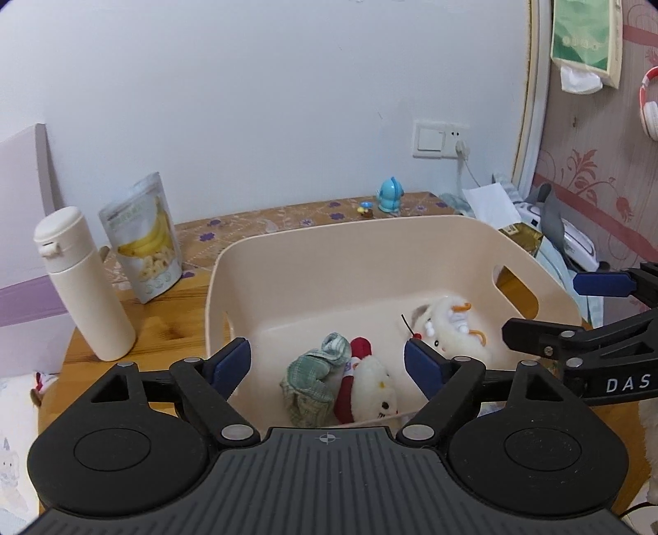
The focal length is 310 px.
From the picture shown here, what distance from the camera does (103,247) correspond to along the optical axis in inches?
19.91

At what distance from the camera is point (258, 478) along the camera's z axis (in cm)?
4.6

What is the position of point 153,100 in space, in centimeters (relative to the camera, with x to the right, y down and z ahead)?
(-31.6, -30.7, 42.7)

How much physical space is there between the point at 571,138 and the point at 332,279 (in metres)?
0.783

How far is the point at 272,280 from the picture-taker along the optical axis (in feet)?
1.034

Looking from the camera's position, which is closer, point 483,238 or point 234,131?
point 483,238

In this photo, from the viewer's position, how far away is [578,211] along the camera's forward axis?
0.616 m

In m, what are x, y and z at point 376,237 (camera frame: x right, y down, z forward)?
(0.053, -0.035, 0.325)

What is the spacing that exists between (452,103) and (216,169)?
0.557 meters

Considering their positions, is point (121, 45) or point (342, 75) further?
point (342, 75)

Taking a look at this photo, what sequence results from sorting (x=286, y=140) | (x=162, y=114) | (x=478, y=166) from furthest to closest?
(x=478, y=166), (x=286, y=140), (x=162, y=114)

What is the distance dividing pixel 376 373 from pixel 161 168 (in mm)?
526

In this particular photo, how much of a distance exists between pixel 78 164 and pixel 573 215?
1.184 meters

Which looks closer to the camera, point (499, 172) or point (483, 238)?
point (483, 238)

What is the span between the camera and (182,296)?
397mm

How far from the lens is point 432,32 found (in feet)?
1.631

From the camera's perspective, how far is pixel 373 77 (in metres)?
0.534

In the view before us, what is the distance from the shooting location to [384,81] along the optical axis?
1.786 feet

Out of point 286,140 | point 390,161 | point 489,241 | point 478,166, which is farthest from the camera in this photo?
point 478,166

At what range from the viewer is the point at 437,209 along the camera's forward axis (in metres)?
0.633

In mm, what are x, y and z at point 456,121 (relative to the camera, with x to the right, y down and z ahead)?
(317, -364, 645)

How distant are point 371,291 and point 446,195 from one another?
1.656ft

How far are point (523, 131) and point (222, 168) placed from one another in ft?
2.712
